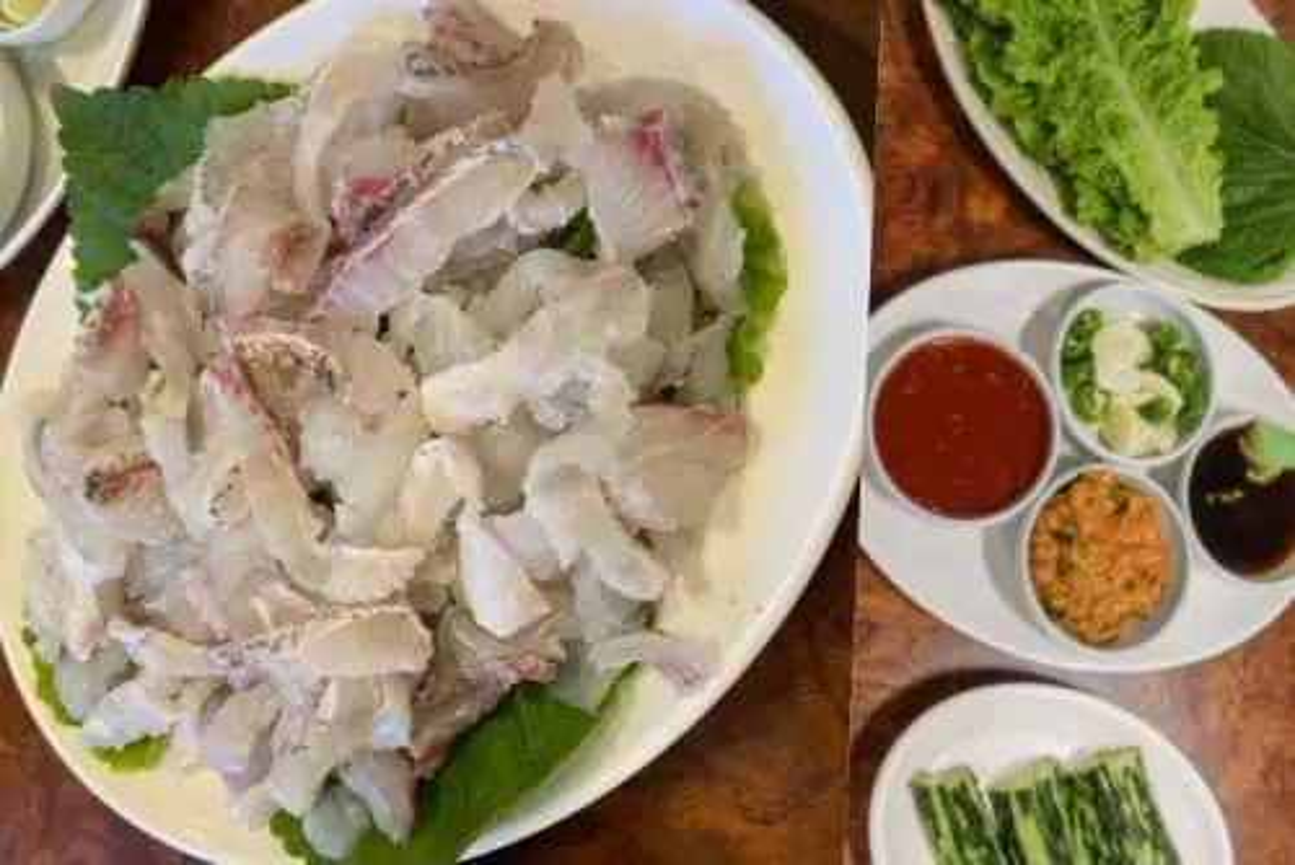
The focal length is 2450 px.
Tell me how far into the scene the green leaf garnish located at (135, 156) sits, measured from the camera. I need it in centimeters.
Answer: 103.7 cm
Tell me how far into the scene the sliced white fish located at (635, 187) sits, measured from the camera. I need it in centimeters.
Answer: 92.0 cm
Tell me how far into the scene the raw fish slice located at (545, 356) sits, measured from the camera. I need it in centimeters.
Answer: 91.7 cm
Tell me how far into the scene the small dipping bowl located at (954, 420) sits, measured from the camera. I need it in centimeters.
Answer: 96.0 cm
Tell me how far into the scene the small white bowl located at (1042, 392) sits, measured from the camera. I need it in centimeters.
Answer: 93.7 cm
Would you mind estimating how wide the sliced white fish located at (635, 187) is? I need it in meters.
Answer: 0.038 m
